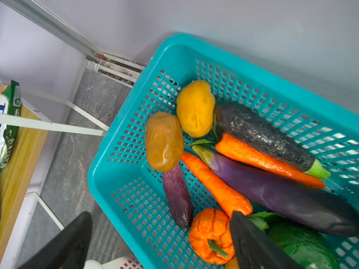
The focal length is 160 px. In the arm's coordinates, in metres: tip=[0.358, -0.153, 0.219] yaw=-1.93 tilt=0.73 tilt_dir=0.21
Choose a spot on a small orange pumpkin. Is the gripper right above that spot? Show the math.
Small orange pumpkin: at (210, 234)
Spot straight below the gripper: (205, 177)
Error right in the picture ≈ 0.006 m
Error up in the picture ≈ -0.068 m
Picture right, in the arm's axes = (cos(yaw), sin(yaw)) = (cos(-1.93), sin(-1.93)) = (-0.352, -0.936)
Picture up, in the arm's axes = (-sin(yaw), cos(yaw)) = (0.936, -0.352)
Move = error right · picture right + error up · picture up = 0.006 · (-0.352, -0.936) + (-0.068) · (0.936, -0.352) = (-0.066, 0.018) m
Target = tip + move = (0.358, -0.153) + (-0.066, 0.018) = (0.292, -0.135) m
Distance to move = √((-0.066)² + 0.018²) = 0.068 m
Lined up (within 0.02 m)? 0.068 ≥ 0.02, so no
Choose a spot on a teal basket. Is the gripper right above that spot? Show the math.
Teal basket: at (119, 132)
Spot straight below the gripper: (205, 177)
Error right in the picture ≈ -0.117 m
Error up in the picture ≈ 0.068 m
Picture right, in the arm's axes = (cos(yaw), sin(yaw)) = (cos(-1.93), sin(-1.93)) = (-0.352, -0.936)
Picture up, in the arm's axes = (-sin(yaw), cos(yaw)) = (0.936, -0.352)
Move = error right · picture right + error up · picture up = -0.117 · (-0.352, -0.936) + 0.068 · (0.936, -0.352) = (0.105, 0.086) m
Target = tip + move = (0.358, -0.153) + (0.105, 0.086) = (0.463, -0.067) m
Distance to move = √(0.105² + 0.086²) = 0.136 m
Lined up (within 0.02 m)? 0.136 ≥ 0.02, so no
